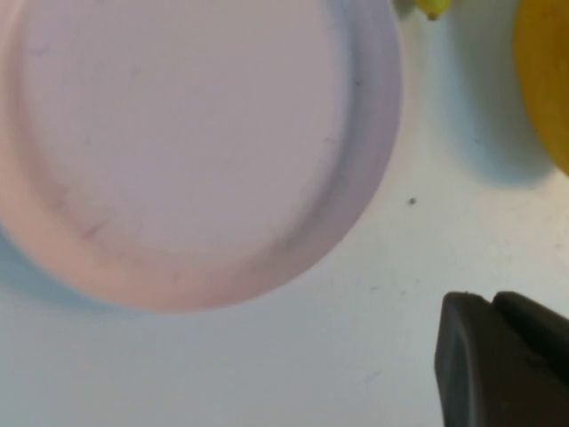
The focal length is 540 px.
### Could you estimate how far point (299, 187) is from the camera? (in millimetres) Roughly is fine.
Roughly 261 millimetres

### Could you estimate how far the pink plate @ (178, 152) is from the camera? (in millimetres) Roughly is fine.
Roughly 250 millimetres

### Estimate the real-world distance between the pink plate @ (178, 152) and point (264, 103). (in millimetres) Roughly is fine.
Roughly 48 millimetres

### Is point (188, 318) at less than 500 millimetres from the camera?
Yep

